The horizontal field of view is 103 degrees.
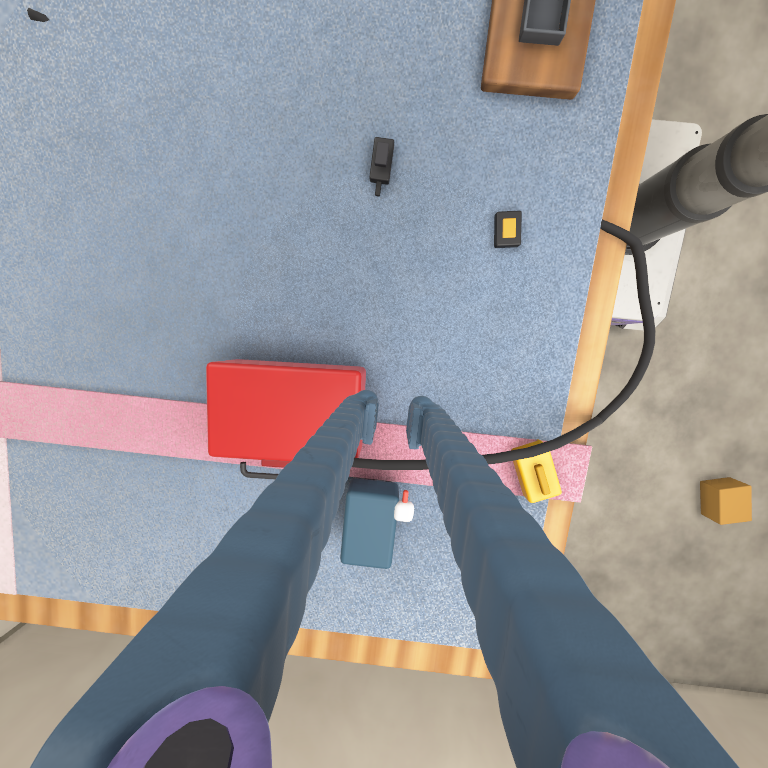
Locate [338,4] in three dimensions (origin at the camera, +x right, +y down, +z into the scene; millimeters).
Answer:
(-64, -538, 428)

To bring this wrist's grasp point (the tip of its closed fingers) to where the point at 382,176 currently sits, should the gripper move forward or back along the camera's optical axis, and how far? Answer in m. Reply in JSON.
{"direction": "forward", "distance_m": 0.145}

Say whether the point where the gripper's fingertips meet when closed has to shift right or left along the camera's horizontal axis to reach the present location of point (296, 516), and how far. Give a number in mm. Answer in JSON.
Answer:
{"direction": "left", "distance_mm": 35}

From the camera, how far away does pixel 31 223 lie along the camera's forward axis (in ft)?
1.573

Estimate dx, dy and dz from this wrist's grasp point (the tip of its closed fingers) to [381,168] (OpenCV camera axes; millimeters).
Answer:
(-12, -351, 143)

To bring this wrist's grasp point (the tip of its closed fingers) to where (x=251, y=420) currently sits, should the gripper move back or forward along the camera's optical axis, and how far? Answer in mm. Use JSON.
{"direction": "forward", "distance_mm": 127}

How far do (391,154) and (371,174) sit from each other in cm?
4.0

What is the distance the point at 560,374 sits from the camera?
0.487 meters

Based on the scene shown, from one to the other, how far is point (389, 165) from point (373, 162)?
0.024 metres

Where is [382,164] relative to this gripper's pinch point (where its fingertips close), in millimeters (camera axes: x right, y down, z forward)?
(-11, -352, 136)

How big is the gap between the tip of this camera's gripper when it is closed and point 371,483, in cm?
21.8

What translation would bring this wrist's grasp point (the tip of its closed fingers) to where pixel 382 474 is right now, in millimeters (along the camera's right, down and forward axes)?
(-11, 120, 211)

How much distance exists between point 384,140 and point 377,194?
7.2 cm

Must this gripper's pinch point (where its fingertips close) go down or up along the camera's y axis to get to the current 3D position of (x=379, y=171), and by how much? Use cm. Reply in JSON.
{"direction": "up", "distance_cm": 34.7}

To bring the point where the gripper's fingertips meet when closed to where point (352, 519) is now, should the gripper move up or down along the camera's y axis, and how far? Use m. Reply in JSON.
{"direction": "down", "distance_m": 0.167}

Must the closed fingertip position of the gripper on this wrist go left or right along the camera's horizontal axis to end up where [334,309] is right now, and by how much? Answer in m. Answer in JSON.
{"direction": "left", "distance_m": 0.088}

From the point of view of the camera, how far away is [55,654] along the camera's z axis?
122.2 centimetres

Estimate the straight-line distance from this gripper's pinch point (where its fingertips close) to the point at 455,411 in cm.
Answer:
22.8

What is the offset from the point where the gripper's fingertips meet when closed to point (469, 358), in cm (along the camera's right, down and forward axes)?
(13.0, -7.5, 18.7)

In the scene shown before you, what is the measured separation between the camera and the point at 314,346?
49.3 cm
